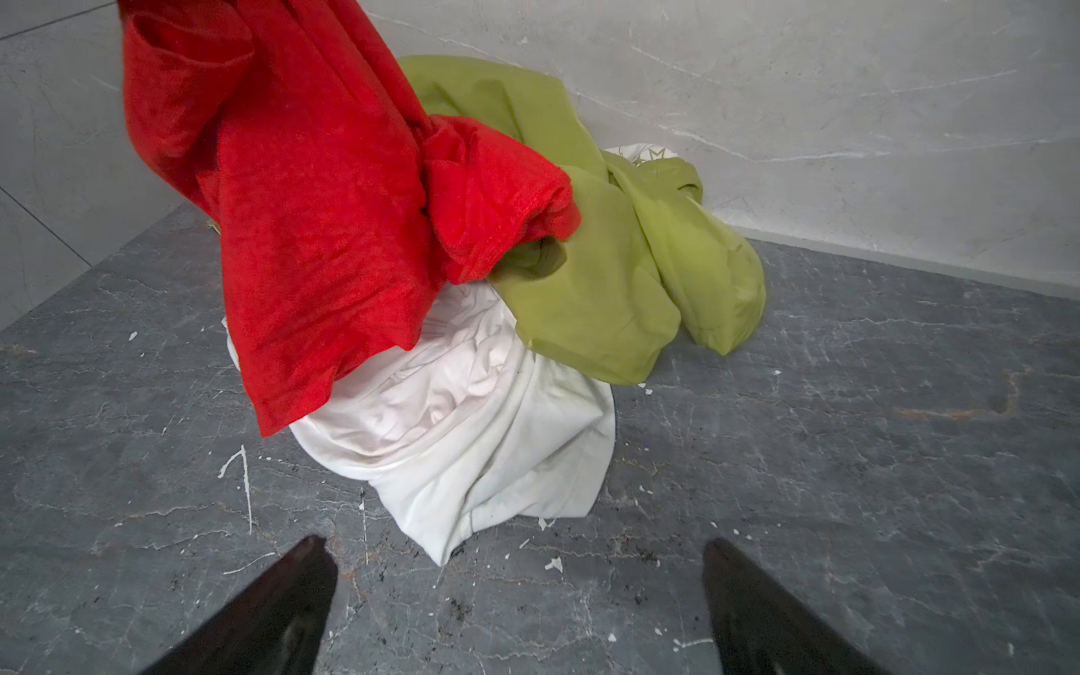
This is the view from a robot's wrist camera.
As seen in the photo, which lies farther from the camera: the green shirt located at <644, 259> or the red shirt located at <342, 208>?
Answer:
The green shirt.
